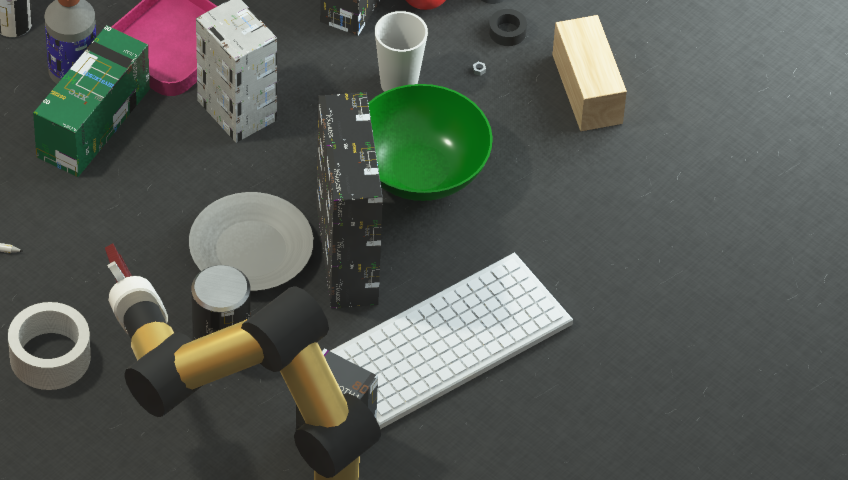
Camera-to-pixel (428, 421) range?
A: 2.4 metres
B: 10.0 metres
C: 20.2 metres
D: 4.9 metres
Answer: D
Can you measure the cup at (400, 48) to the box at (236, 69)?
A: 0.5 metres
B: 0.1 metres
C: 0.3 metres
Answer: C
How far into the scene is the box at (236, 69), counting from the camera?
A: 5.1 metres
B: 8.0 metres
Answer: A
